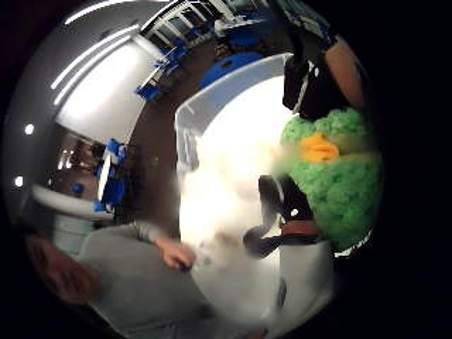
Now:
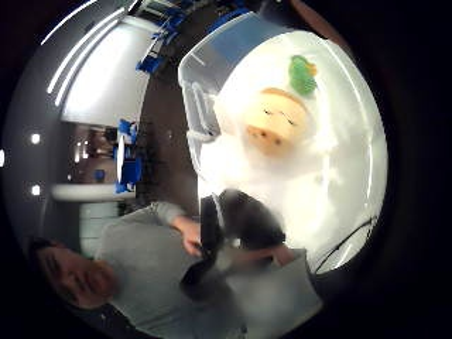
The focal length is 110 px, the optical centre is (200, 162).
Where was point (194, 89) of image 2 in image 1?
[183, 138]
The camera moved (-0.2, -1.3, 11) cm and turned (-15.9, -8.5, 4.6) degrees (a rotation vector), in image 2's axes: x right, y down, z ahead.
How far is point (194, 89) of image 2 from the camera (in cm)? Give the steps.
Match in image 1: (183, 138)
Lens distortion: too large to triangulate
Estimated depth: about 19.5 cm
